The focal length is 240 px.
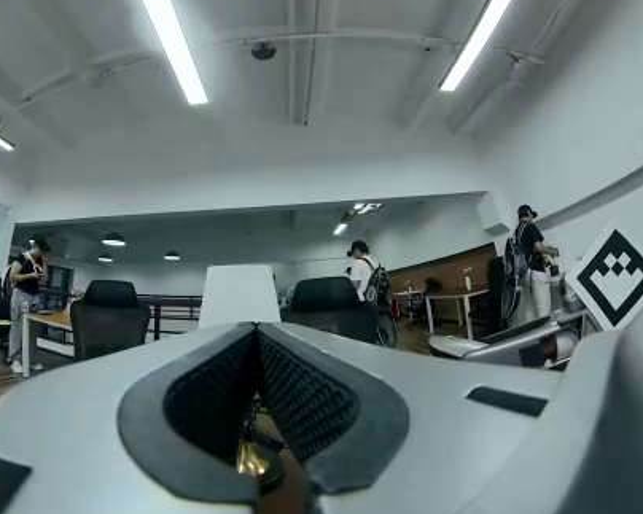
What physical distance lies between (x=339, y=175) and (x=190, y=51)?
239.8 centimetres

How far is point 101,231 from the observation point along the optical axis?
162.62 inches

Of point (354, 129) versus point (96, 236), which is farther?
point (96, 236)

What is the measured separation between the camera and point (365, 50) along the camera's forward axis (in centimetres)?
217.6

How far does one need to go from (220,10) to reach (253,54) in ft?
3.01

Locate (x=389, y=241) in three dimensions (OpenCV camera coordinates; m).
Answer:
(1.674, -0.362, 6.056)

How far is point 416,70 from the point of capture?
2549 mm

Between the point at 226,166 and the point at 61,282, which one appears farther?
the point at 61,282

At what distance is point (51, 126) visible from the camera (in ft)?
6.35

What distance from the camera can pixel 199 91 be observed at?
1.61 m

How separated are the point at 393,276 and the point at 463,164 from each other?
383.2 centimetres

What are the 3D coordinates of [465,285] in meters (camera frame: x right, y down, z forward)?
(2.876, 0.644, 4.767)

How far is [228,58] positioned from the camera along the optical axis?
6.614ft

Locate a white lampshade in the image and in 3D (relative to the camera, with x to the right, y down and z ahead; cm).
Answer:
[236,292], at (-13.4, 6.0, 37.3)

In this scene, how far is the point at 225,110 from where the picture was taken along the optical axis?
2.87 metres

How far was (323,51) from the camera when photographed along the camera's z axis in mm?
2014

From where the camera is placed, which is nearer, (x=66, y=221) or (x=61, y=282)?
(x=66, y=221)

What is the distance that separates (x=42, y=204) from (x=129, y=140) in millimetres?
2143
